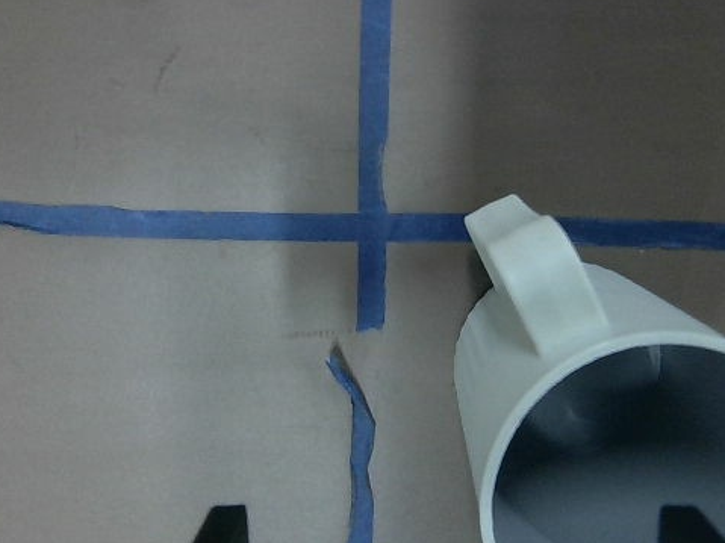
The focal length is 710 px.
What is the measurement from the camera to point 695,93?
239 mm

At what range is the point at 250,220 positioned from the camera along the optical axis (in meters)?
0.254

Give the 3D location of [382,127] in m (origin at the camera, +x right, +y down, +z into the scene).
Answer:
(0.007, -0.050, 0.247)

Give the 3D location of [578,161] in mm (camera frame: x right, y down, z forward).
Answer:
(76, -39, 246)

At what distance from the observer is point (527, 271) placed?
0.176 meters

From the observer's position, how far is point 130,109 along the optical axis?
24.9 cm

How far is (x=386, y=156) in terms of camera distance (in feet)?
0.818

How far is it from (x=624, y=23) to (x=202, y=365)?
19.4 centimetres

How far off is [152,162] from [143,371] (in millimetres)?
78

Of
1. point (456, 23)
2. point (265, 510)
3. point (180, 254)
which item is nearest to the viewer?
point (456, 23)

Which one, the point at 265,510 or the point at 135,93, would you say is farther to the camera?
the point at 265,510

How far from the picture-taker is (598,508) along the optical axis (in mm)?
223

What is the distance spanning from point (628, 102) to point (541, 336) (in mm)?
110

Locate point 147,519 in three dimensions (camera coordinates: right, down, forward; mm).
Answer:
(-84, 97, 283)

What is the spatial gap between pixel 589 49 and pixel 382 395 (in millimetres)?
145

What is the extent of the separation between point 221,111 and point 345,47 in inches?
1.90

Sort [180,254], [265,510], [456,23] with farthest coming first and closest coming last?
[265,510], [180,254], [456,23]

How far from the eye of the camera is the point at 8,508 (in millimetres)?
283

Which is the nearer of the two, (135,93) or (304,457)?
(135,93)

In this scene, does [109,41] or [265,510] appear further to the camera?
[265,510]

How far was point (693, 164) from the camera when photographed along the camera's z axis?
24.5cm

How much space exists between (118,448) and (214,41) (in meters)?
0.156

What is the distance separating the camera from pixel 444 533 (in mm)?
280
